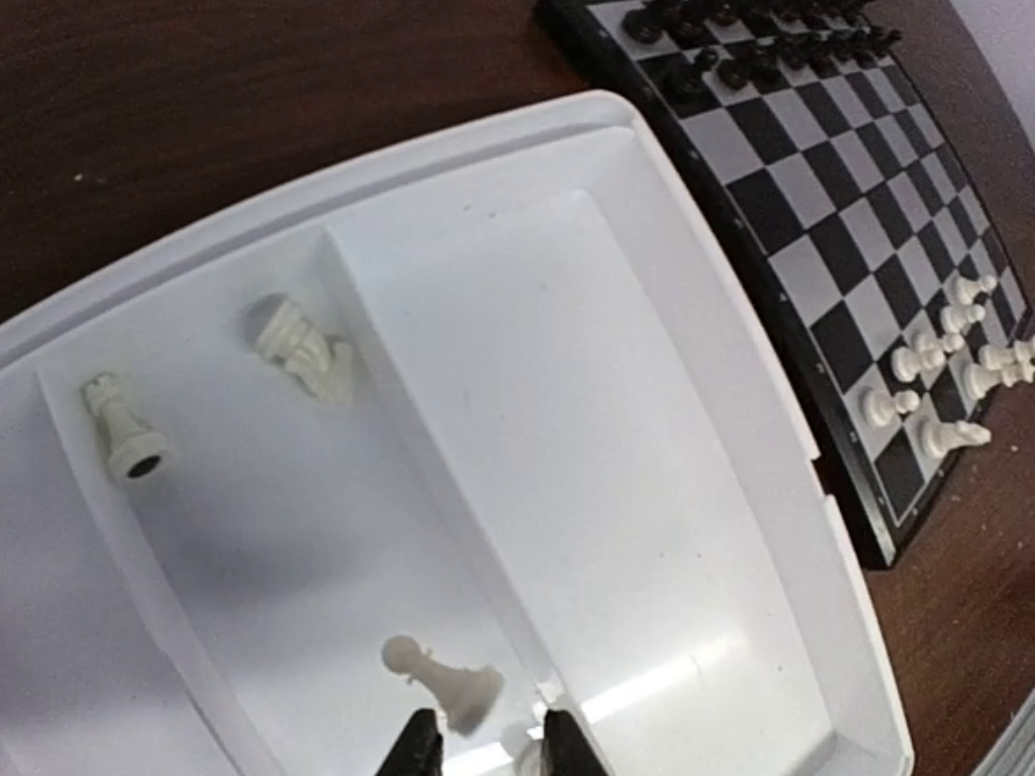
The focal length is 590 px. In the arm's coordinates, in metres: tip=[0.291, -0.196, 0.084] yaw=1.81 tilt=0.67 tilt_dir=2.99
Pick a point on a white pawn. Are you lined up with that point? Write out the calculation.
White pawn: at (880, 407)
Where the gripper would land, going straight down: (423, 661)
Offset right in the picture: about 0.181 m
Offset up in the picture: about 0.083 m
Picture right, in the arm's axes = (cos(yaw), sin(yaw)) = (cos(1.81), sin(1.81)) = (-0.237, 0.972)
Picture up, in the arm's axes = (-sin(yaw), cos(yaw)) = (-0.972, -0.237)
Move = offset right * picture right + offset up * picture up = 0.181 * (-0.237, 0.972) + 0.083 * (-0.972, -0.237) = (-0.124, 0.156) m
New position = tip + move = (0.291, -0.196) + (-0.124, 0.156) = (0.167, -0.040) m
Length of the move = sqrt((-0.124)^2 + 0.156^2) = 0.199 m
Lined up (within 0.02 m)? 0.199 >= 0.02, so no
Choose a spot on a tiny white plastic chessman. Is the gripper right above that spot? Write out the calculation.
Tiny white plastic chessman: at (465, 692)
Where the gripper would land, going straight down: (423, 661)
Offset right in the picture: about 0.011 m
Offset up in the picture: about -0.009 m
Picture right, in the arm's axes = (cos(yaw), sin(yaw)) = (cos(1.81), sin(1.81)) = (-0.237, 0.972)
Picture up, in the arm's axes = (-sin(yaw), cos(yaw)) = (-0.972, -0.237)
Move = offset right * picture right + offset up * picture up = 0.011 * (-0.237, 0.972) + (-0.009) * (-0.972, -0.237) = (0.006, 0.013) m
New position = tip + move = (0.291, -0.196) + (0.006, 0.013) = (0.297, -0.183) m
Length of the move = sqrt(0.006^2 + 0.013^2) = 0.014 m
Lined up (within 0.02 m)? 0.014 < 0.02, so yes
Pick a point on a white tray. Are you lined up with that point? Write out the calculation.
White tray: at (564, 490)
Where the gripper would land, going straight down: (423, 661)
Offset right in the picture: about 0.043 m
Offset up in the picture: about 0.050 m
Picture right, in the arm's axes = (cos(yaw), sin(yaw)) = (cos(1.81), sin(1.81)) = (-0.237, 0.972)
Picture up, in the arm's axes = (-sin(yaw), cos(yaw)) = (-0.972, -0.237)
Move = offset right * picture right + offset up * picture up = 0.043 * (-0.237, 0.972) + 0.050 * (-0.972, -0.237) = (-0.059, 0.030) m
New position = tip + move = (0.291, -0.196) + (-0.059, 0.030) = (0.232, -0.166) m
Length of the move = sqrt((-0.059)^2 + 0.030^2) = 0.066 m
Lined up (within 0.02 m)? 0.066 >= 0.02, so no
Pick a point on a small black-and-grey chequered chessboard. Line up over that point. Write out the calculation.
Small black-and-grey chequered chessboard: at (829, 183)
Where the gripper would land, going straight down: (423, 661)
Offset right in the picture: about 0.179 m
Offset up in the picture: about 0.191 m
Picture right, in the arm's axes = (cos(yaw), sin(yaw)) = (cos(1.81), sin(1.81)) = (-0.237, 0.972)
Picture up, in the arm's axes = (-sin(yaw), cos(yaw)) = (-0.972, -0.237)
Move = offset right * picture right + offset up * picture up = 0.179 * (-0.237, 0.972) + 0.191 * (-0.972, -0.237) = (-0.228, 0.129) m
New position = tip + move = (0.291, -0.196) + (-0.228, 0.129) = (0.063, -0.067) m
Length of the move = sqrt((-0.228)^2 + 0.129^2) = 0.262 m
Already lined up (within 0.02 m)? 0.262 >= 0.02, so no
